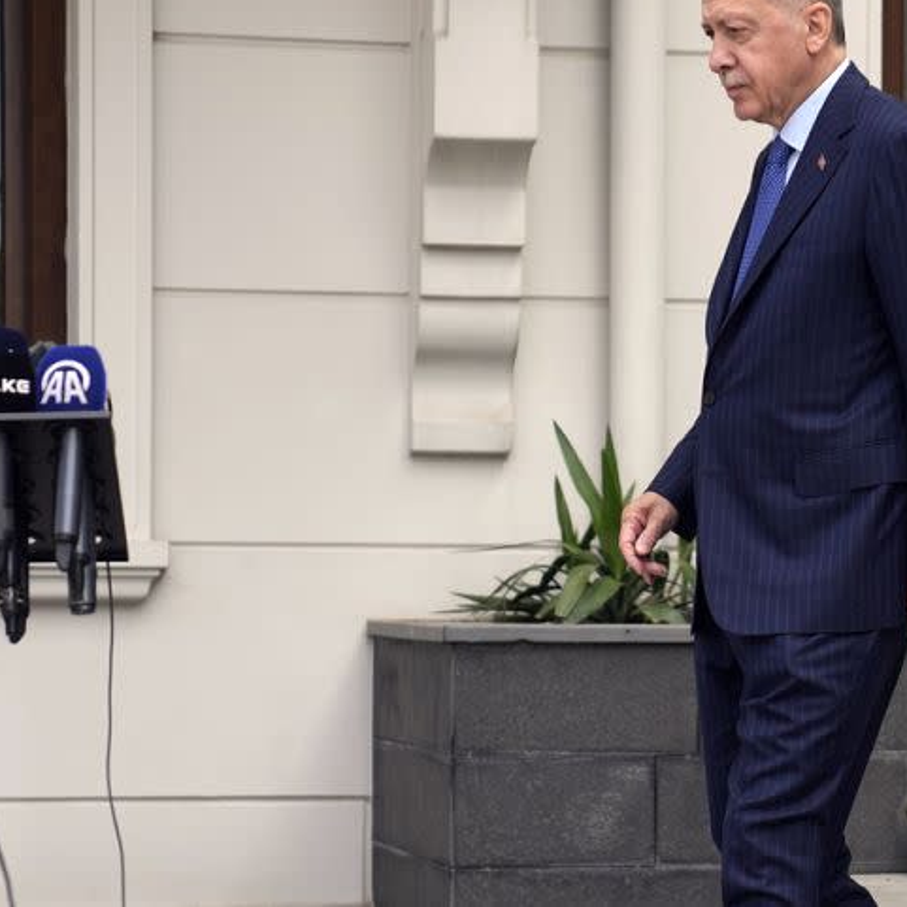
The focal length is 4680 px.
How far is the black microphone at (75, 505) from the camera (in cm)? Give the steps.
Edges: (66, 344), (88, 614)
Actual size across the line of sight ≈ 38.4 cm
Size in pixels = sqrt((88 - 66)^2 + (614 - 344)^2) = 271 px
Depth = focal length * actual size / size in pixels = 4680 * 38.4 / 271 = 663.1 cm
